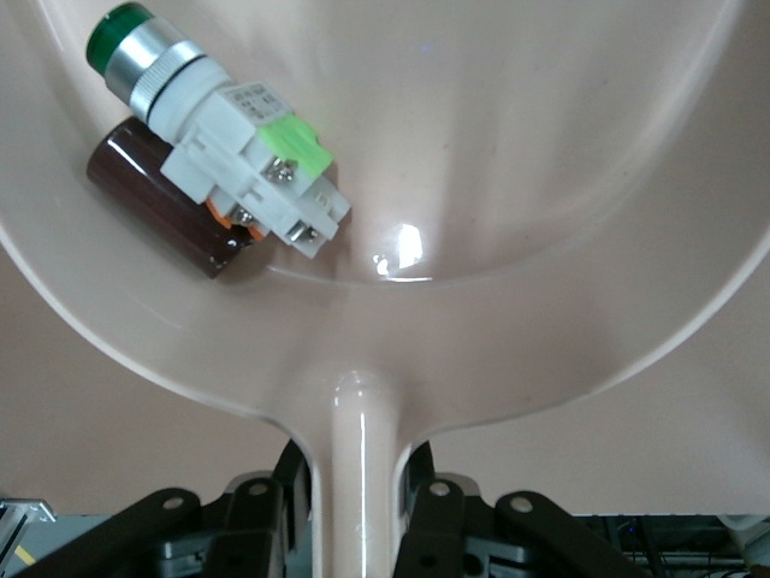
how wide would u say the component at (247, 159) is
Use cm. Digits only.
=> 4.2
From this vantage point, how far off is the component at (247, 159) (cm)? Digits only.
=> 14.5
